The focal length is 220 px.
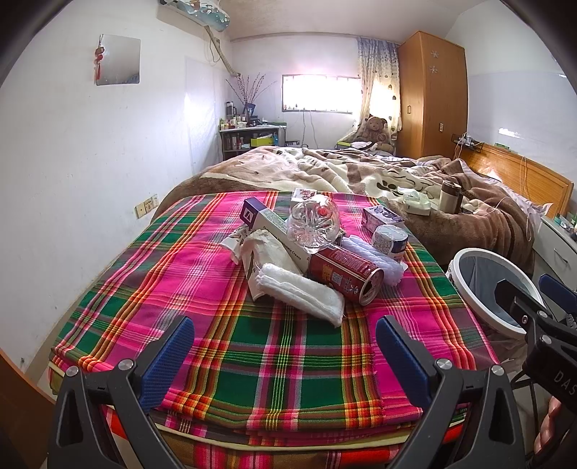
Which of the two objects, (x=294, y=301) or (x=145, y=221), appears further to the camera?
(x=145, y=221)

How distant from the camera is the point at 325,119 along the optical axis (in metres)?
2.390

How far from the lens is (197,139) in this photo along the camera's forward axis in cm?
181.0

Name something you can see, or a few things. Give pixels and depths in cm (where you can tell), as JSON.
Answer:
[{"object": "clear plastic bottle", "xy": [314, 223]}, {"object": "pink plaid blanket", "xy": [281, 354], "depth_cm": 19.9}, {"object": "white folded cloth", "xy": [303, 294], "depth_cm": 22.3}, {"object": "small tub", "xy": [391, 240], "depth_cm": 27.2}, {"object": "red can", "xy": [346, 278], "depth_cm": 23.9}, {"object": "long carton", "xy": [274, 220], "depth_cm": 30.8}]

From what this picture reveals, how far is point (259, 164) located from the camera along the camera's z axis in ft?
3.409

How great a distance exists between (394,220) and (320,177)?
559 millimetres

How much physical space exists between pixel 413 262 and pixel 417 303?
0.333 ft

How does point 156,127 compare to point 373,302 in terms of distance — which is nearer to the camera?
point 373,302

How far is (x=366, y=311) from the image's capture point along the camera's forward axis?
0.241 m

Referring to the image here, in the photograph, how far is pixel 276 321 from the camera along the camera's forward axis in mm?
237

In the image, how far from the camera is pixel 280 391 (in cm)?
16.5

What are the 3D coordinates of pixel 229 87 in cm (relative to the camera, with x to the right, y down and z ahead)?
(-71.9, -209.2, 216.9)

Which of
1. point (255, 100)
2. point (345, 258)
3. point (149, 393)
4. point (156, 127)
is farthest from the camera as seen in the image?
point (255, 100)

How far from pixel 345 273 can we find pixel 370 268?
0.029 meters

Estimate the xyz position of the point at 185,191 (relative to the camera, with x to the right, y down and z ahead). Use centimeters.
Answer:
(-38.1, -23.5, 75.5)

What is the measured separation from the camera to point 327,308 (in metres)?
0.222

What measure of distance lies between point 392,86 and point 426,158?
3.667 feet

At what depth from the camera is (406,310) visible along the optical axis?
237 millimetres
